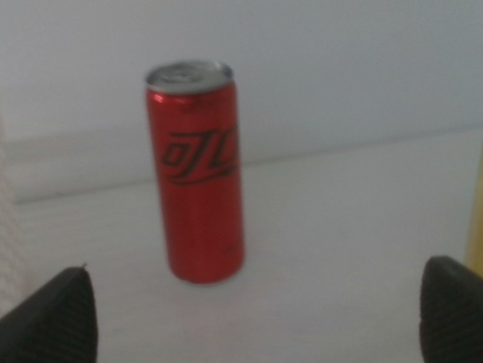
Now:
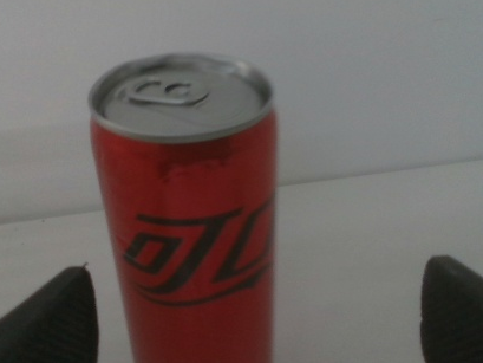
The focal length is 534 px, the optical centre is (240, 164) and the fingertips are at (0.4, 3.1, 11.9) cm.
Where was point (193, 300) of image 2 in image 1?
[197, 180]
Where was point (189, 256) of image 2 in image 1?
[194, 154]
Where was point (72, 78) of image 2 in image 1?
[127, 95]
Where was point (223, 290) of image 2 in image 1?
[212, 174]
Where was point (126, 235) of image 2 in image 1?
[162, 149]
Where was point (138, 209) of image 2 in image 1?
[169, 130]
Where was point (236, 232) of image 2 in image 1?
[217, 143]
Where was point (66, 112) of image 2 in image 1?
[124, 117]
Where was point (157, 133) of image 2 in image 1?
[179, 90]
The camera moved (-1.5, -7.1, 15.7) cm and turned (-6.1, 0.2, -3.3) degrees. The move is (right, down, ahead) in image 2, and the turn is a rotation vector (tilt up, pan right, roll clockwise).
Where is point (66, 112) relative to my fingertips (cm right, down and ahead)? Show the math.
In image 1: (124, 117)
Lens distortion: small
Corrected for the turn = (124, 117) rotated by (6.1, -0.2, 3.3) degrees = (125, 52)
Disparity in y = 52 - 112 = -60 px
Pixels from centre = 52 - 164 = -112 px
Depth = (focal length * move down - pixels from centre * move ahead) / disparity = (534 * (-7.1) - (-112) * 15.7) / (-60) = (-3791.4 - (-1758.4)) / (-60) = -2033 / (-60) = 33.9 cm
Right of the camera = (x - centre x) * depth / focal length = (66 - 240) * 33.9 / 534 = -11.0 cm
Down from the camera = (y - centre y) * depth / focal length = (112 - 164) * 33.9 / 534 = -3.3 cm
From the fingertips = (right, down, depth) - fingertips = (-11.0, -3.3, 33.9) - (0.4, 3.1, 11.9) = (-11.4, -6.4, 22.0) cm
If I closed now, would that point be between the fingertips? no
